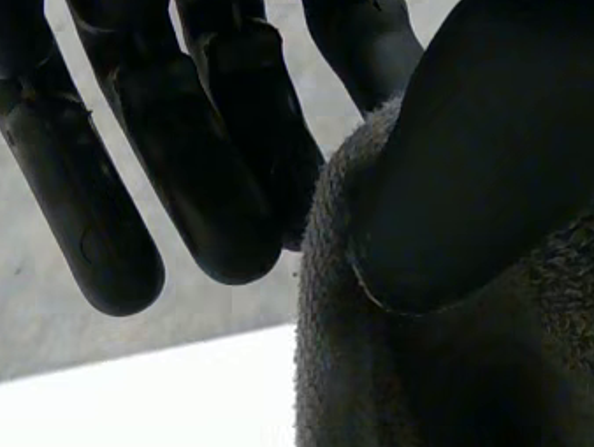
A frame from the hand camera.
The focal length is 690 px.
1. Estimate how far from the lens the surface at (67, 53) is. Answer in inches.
25.7 inches.
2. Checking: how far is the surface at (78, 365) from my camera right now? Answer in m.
The surface at (78, 365) sits about 0.675 metres away.
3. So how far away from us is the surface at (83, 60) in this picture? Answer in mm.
Maybe 655 millimetres.
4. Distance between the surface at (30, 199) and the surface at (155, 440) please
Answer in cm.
Roughly 26.2 centimetres.
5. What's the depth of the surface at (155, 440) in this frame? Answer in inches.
Looks like 21.0 inches.
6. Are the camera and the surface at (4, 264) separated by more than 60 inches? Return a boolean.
False
